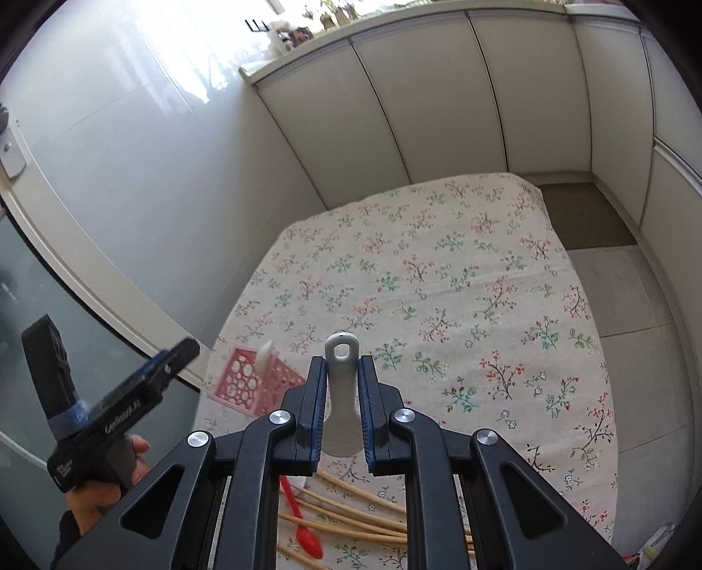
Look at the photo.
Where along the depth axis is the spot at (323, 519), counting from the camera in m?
0.228 m.
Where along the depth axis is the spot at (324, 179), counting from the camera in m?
1.064 m.
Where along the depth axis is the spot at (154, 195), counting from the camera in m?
0.475 m.
